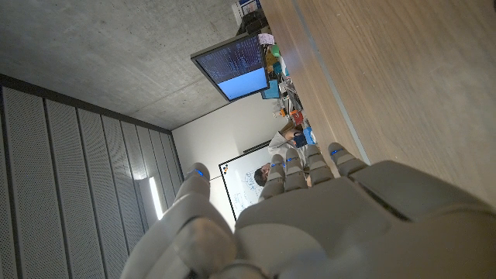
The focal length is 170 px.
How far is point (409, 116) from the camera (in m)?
0.18
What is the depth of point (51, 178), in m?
1.12
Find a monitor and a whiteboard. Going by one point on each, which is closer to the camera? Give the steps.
Monitor: at (229, 62), depth ≈ 97.9 cm
Whiteboard: at (243, 189), depth ≈ 206.9 cm
Compare the depths: 97.9 < 206.9
Closer: monitor
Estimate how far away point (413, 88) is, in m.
0.17
